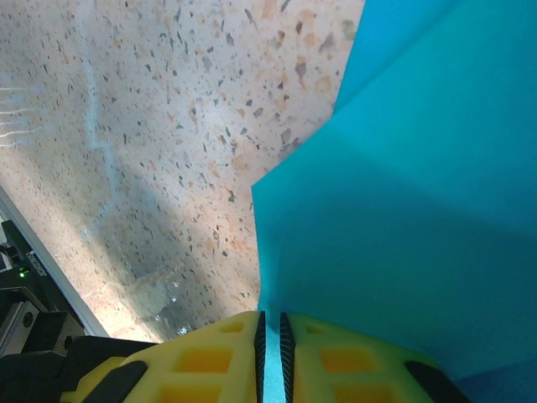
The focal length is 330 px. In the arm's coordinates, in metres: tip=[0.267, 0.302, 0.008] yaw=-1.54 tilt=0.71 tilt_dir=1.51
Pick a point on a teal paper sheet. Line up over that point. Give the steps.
Teal paper sheet: pixel (396, 222)
Spot straight below the gripper: (278, 323)
Error right in the picture ≈ 0.029 m
Error up in the picture ≈ 0.042 m
Picture right, in the arm's axes = (cos(yaw), sin(yaw)) = (cos(-1.54), sin(-1.54)) = (0.031, -1.000)
Picture up, in the arm's axes = (-sin(yaw), cos(yaw)) = (1.000, 0.031)
Move = error right · picture right + error up · picture up = 0.029 · (0.031, -1.000) + 0.042 · (1.000, 0.031) = (0.043, -0.028) m
New position = tip + move = (0.267, 0.302) + (0.043, -0.028) = (0.310, 0.274) m
Distance to move = √(0.043² + (-0.028)²) = 0.051 m
Lined up before the move (within 0.02 m)? 0.051 ≥ 0.02, so no
